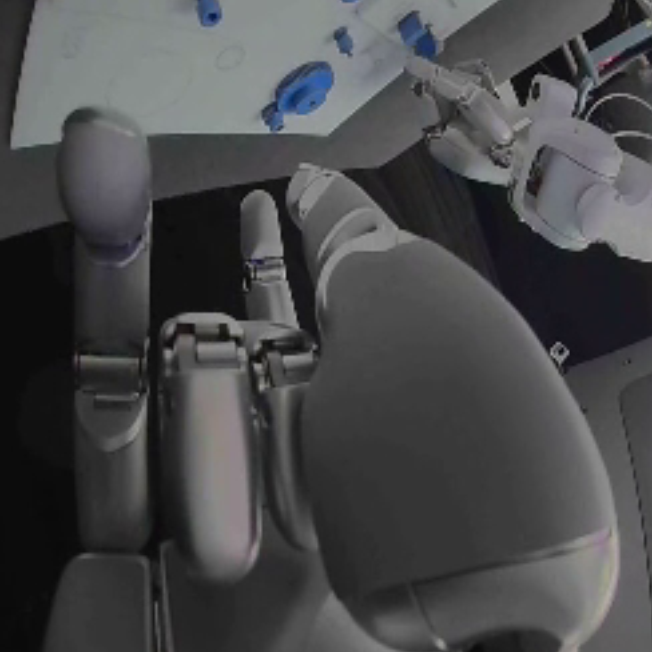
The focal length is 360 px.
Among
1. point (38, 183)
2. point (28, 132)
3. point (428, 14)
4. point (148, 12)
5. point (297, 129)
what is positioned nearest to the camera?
point (148, 12)

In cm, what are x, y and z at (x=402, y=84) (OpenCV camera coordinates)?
(10.7, -27.3, 45.4)

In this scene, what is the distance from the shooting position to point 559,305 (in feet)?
7.916

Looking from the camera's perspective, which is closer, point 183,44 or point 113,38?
point 113,38

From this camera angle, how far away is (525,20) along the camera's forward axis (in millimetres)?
389

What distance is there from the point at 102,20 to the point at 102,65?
0.034 metres

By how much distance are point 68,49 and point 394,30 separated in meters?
0.272

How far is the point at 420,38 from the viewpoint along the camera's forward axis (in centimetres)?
31.1

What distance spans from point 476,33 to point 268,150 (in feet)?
1.017

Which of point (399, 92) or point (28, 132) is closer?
point (28, 132)

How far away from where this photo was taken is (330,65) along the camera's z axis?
308 millimetres

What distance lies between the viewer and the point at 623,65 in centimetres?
105.3

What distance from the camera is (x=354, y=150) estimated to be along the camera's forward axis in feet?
2.118

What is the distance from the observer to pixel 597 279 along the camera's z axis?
2.230 m

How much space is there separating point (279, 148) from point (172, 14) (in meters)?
0.312

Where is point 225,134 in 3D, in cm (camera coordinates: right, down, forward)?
(-10.9, -16.2, 35.4)

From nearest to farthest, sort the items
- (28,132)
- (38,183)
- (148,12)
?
1. (148,12)
2. (28,132)
3. (38,183)

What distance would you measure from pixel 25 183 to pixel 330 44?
0.280 m

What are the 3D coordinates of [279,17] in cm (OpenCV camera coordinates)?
(-3.4, -17.0, 21.1)

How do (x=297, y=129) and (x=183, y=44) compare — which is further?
(x=297, y=129)

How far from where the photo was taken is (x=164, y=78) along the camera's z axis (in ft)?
0.714

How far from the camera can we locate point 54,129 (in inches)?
7.65

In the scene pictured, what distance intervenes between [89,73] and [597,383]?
107.19 inches
